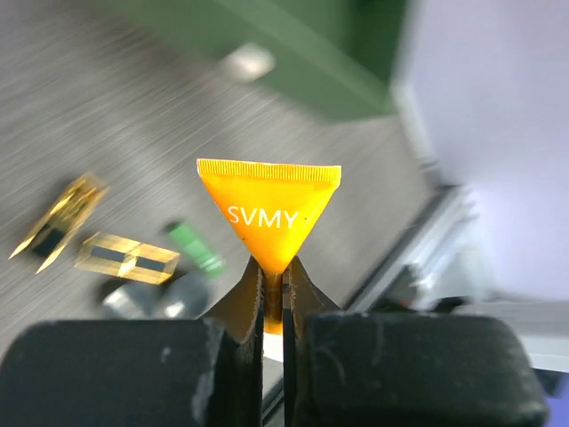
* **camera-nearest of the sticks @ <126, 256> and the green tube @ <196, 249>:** sticks
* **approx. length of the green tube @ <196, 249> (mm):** 76
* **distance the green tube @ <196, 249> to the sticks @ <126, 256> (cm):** 6.9
